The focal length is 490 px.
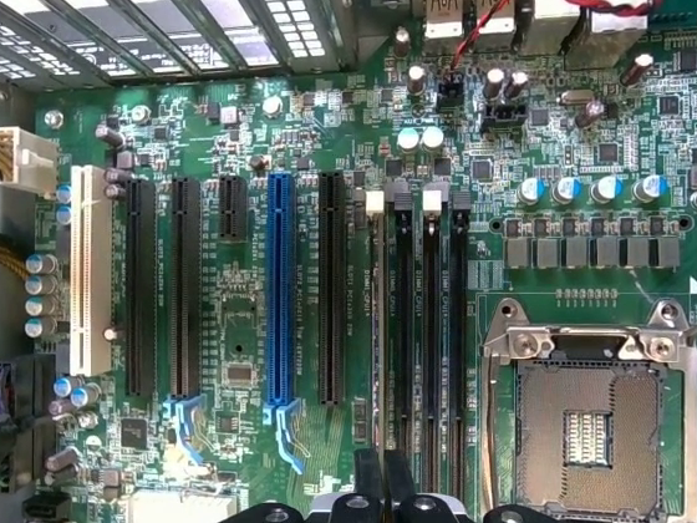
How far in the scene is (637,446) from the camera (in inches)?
6.97

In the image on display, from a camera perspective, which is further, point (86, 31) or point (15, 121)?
point (15, 121)

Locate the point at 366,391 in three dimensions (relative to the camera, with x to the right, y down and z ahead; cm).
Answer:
(0.7, 5.2, 19.3)

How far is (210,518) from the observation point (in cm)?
19.4

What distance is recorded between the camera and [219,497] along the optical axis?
196 mm

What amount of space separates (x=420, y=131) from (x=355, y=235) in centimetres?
4.8

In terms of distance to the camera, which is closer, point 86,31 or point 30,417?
point 86,31

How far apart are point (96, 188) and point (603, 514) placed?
23.4 centimetres

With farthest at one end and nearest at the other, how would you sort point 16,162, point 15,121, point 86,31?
point 15,121
point 16,162
point 86,31

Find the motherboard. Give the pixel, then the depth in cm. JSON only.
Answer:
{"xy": [237, 329], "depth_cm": 20.2}

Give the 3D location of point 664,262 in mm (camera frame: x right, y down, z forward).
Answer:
(113, 0, 175)

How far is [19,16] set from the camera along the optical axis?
0.161 m

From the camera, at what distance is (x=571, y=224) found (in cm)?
18.5

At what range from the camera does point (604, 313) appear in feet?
0.598

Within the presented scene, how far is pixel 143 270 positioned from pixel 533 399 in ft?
0.538

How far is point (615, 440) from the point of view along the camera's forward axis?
7.02 inches

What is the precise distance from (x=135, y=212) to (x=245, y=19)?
0.290 feet

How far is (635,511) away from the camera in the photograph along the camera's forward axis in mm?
176
